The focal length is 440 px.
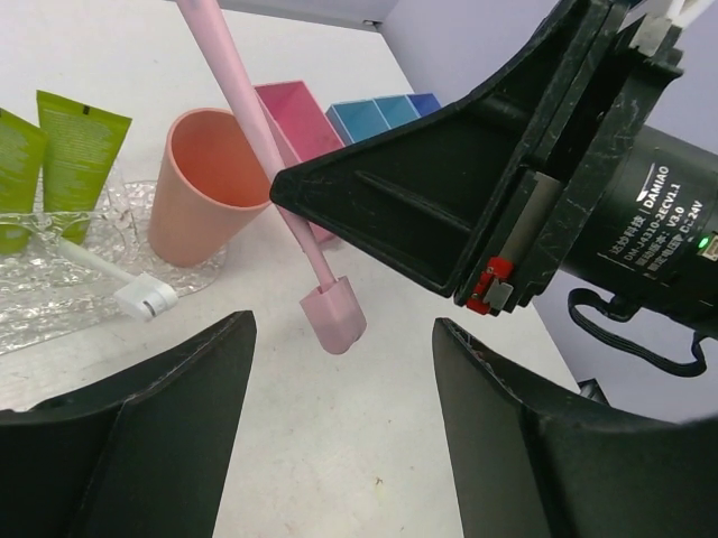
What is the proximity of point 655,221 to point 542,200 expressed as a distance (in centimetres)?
3.5

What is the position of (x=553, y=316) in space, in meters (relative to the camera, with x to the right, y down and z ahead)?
(0.328, 0.071, 0.732)

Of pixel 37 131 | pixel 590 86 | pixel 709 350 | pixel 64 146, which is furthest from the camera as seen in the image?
pixel 709 350

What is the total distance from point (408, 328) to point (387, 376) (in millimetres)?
72

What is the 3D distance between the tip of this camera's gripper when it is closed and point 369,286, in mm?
379

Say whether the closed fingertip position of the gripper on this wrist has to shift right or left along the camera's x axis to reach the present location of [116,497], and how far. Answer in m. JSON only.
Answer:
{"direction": "left", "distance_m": 0.033}

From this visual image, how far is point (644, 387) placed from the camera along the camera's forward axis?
0.668m

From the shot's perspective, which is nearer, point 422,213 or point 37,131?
point 422,213

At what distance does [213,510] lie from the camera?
11.3cm

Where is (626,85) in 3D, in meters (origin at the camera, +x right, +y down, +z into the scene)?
(0.073, -0.051, 0.118)

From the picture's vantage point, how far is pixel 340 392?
44.8cm

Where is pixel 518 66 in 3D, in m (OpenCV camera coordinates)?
(0.049, -0.062, 0.132)

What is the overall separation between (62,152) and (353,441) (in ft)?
1.122

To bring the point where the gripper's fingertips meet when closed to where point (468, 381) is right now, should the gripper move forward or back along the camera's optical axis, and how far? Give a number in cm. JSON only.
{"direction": "back", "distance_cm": 4.9}

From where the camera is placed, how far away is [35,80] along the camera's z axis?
0.392m

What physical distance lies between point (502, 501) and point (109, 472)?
2.54 inches

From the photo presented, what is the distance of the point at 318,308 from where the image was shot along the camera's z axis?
0.607 ft

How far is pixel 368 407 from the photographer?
1.513 ft

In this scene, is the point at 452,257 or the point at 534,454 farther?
the point at 452,257

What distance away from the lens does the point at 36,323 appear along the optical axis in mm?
321

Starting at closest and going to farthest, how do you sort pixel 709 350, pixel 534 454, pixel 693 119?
pixel 534 454 → pixel 693 119 → pixel 709 350

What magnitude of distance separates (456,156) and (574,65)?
42 millimetres

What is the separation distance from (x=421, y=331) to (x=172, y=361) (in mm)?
470

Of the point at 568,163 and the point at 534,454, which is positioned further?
the point at 568,163

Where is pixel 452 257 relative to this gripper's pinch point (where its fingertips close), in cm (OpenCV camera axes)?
(3.8, -2.3, 0.1)

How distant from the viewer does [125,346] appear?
1.151 ft

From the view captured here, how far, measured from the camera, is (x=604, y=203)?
0.134 meters
